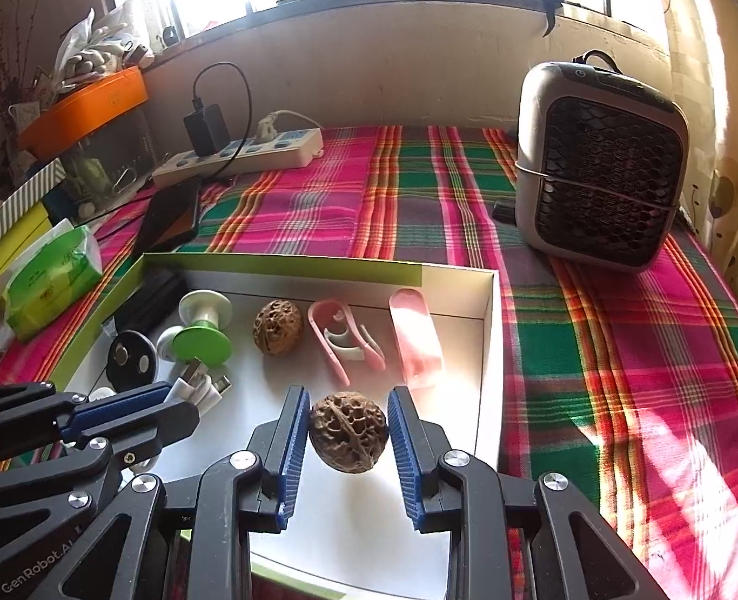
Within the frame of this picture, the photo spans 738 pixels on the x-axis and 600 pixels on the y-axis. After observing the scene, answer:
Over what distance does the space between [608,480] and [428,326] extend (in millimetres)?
118

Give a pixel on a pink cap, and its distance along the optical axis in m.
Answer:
(415, 337), 0.147 m

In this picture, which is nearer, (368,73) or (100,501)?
(100,501)

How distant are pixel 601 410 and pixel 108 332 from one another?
0.289 meters

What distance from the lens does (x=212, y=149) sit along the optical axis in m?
0.380

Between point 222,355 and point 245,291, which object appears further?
point 245,291

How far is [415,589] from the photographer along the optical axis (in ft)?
0.297

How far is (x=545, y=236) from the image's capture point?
195 millimetres

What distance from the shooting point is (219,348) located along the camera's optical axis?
6.46 inches

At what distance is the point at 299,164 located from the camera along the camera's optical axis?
1.164 feet

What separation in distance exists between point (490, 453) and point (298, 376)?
0.340 ft

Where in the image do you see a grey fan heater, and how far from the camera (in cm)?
(599, 166), 14.9 cm

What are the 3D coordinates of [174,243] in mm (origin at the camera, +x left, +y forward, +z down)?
(183, 274, -56)

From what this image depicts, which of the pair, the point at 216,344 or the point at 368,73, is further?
the point at 368,73

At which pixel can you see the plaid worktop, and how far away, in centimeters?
[618,355], 15.1 centimeters

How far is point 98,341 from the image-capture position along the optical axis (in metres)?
0.170

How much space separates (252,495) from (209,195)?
0.358 metres

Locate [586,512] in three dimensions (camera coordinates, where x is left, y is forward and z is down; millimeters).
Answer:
(-53, 54, 49)

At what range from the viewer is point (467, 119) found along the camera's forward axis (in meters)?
0.436

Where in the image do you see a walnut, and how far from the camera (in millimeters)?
(348,431), 106 millimeters

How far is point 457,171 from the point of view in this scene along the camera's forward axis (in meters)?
0.317
